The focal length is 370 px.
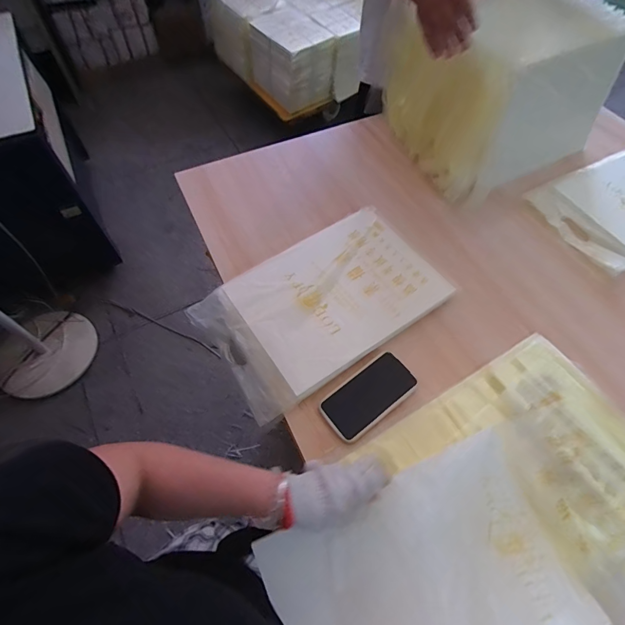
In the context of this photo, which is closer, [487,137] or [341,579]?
[341,579]

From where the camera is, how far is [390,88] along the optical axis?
2.909 ft

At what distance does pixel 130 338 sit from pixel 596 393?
5.032 feet

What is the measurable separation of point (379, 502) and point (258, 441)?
0.90 meters

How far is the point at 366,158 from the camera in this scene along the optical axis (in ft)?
2.92

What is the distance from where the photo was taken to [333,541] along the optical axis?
466mm

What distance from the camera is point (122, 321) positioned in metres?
1.55

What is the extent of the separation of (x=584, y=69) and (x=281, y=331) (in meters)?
0.79

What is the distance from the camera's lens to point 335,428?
597mm

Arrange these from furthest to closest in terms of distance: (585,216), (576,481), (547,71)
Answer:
(585,216)
(547,71)
(576,481)

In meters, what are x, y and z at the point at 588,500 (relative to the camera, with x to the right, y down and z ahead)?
(0.396, 0.269, 0.527)

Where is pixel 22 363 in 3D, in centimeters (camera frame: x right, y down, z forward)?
(-113.0, 20.0, 143.3)

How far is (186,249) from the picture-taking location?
170.6 centimetres

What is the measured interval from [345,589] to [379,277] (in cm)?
49.8

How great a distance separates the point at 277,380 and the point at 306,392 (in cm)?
5.3

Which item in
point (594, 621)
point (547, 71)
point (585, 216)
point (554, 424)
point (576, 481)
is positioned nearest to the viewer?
point (594, 621)

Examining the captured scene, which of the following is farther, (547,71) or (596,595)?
(547,71)

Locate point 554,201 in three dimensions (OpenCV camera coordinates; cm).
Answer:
(53.9, -24.7, 81.8)

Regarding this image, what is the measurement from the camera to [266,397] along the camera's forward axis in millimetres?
615

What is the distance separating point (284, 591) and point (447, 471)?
0.835ft

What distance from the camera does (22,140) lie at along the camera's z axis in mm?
1196

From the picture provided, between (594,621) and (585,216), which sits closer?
(594,621)

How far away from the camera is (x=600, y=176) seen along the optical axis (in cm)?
85.9
